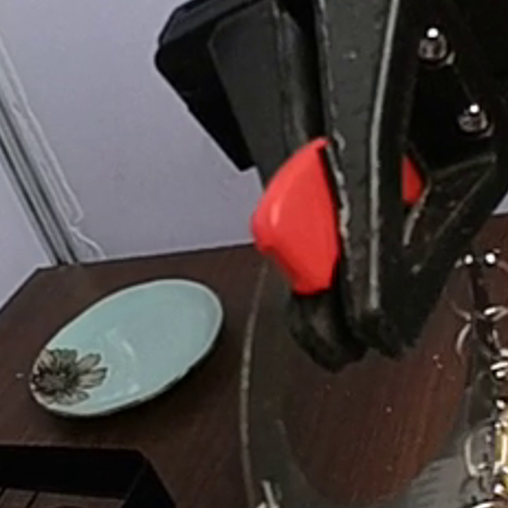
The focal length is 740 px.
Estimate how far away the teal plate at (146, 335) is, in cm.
69.7
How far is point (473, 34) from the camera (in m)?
0.156
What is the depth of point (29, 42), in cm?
85.3
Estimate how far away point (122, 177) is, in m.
0.915
